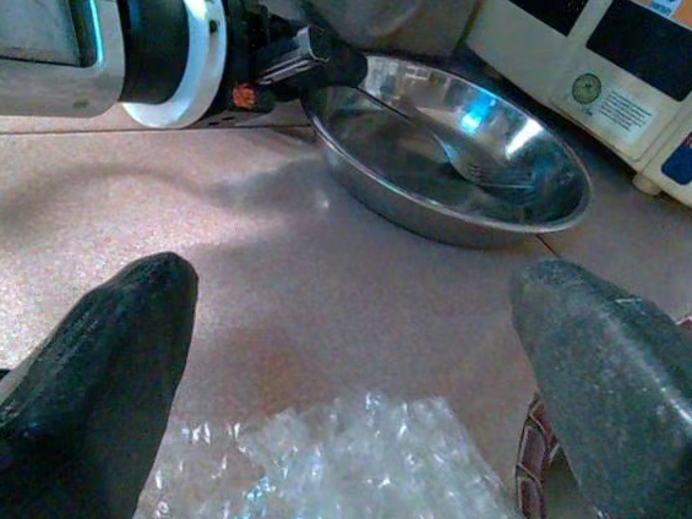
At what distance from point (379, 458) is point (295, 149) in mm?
186

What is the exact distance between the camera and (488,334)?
0.21 metres

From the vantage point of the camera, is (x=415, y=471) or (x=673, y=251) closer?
(x=415, y=471)

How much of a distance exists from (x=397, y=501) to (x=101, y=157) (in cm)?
19.5

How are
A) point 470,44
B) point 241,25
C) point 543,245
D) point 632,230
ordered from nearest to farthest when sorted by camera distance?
point 241,25 → point 543,245 → point 632,230 → point 470,44

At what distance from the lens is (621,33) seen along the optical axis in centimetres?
30.3

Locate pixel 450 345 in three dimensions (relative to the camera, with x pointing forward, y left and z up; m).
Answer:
(0.197, -0.042, -0.034)

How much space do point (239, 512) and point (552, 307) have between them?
0.250 ft

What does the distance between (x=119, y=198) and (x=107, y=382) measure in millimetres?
164

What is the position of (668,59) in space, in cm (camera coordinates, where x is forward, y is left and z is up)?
(28.7, -18.7, 11.6)

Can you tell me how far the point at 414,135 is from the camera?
305 millimetres

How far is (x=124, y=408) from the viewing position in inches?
2.56

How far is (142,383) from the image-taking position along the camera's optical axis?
71 mm

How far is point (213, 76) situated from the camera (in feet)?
0.57

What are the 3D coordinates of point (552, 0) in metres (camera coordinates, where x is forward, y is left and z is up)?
(0.334, -0.141, 0.177)

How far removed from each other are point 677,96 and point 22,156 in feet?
1.14

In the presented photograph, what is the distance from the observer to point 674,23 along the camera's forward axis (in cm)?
28.1

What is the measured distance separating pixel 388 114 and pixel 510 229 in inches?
4.81

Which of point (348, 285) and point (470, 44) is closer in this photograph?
point (348, 285)

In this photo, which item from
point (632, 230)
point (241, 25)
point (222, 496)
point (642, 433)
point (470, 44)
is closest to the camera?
point (642, 433)

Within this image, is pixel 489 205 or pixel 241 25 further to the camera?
pixel 489 205

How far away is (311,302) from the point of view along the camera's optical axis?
0.635ft

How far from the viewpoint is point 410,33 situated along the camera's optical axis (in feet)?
1.19
